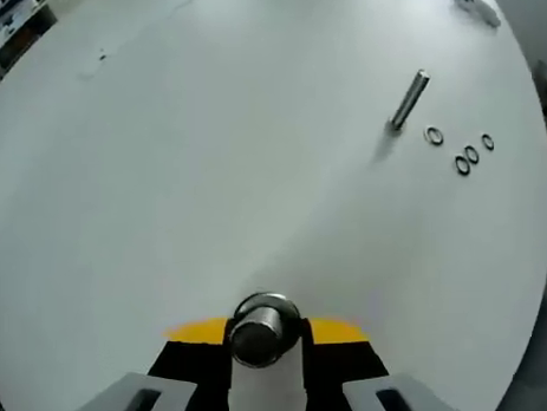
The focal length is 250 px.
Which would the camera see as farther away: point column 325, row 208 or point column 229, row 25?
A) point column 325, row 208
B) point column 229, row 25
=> B)
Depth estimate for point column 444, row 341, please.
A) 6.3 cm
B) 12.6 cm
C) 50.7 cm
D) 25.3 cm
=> B)
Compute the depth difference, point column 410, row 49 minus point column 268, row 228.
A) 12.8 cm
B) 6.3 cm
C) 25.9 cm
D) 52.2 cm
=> B)
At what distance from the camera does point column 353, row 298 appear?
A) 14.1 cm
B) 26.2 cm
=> A)
